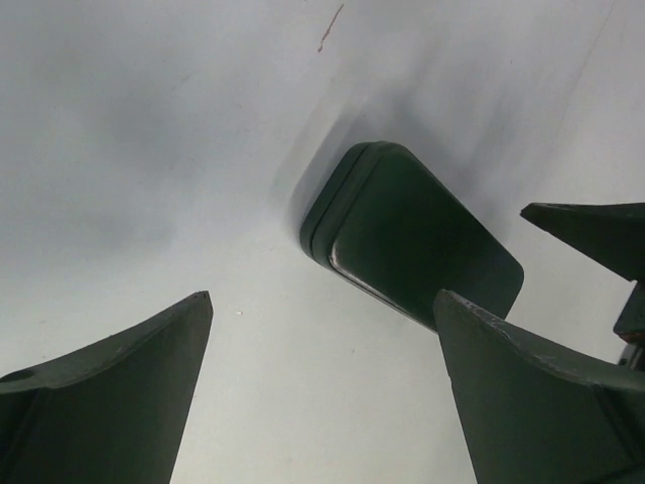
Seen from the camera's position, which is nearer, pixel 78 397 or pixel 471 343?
pixel 78 397

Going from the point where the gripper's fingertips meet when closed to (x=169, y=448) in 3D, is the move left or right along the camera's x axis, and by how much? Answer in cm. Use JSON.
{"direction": "left", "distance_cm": 4.2}

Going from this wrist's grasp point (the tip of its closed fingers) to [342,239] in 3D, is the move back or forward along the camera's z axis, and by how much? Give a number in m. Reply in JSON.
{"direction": "forward", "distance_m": 0.036}

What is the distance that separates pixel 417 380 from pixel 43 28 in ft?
0.937

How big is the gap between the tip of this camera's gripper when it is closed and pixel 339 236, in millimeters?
42

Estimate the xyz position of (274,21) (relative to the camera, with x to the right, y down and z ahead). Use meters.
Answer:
(-0.022, -0.098, 0.171)

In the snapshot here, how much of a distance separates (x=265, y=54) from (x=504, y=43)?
0.163 meters

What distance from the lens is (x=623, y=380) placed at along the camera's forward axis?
6.5 cm

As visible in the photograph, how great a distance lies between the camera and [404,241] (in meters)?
0.207

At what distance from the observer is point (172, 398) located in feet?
0.367

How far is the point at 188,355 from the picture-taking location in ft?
0.409

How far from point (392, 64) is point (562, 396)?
185 mm

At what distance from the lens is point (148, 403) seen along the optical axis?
97mm

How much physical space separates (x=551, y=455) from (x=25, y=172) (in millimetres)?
177

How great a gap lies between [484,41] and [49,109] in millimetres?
230

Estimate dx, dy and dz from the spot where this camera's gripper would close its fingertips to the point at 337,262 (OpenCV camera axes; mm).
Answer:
(7, -9, 37)

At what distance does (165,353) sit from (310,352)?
0.133 metres

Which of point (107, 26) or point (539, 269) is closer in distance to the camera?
point (107, 26)

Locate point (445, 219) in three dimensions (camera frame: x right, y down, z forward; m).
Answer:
(0.067, -0.014, 0.218)

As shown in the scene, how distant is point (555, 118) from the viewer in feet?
0.964

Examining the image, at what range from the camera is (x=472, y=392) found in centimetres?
11.2

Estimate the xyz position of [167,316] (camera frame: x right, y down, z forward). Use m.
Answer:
(-0.047, 0.021, 0.115)

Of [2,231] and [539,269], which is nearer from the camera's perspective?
[2,231]

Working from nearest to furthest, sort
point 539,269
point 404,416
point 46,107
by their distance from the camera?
point 46,107 → point 404,416 → point 539,269

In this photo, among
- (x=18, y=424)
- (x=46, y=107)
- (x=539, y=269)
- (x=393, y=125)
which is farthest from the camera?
(x=539, y=269)

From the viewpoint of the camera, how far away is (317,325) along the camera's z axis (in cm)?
22.8

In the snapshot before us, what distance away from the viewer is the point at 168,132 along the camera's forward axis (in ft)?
0.528
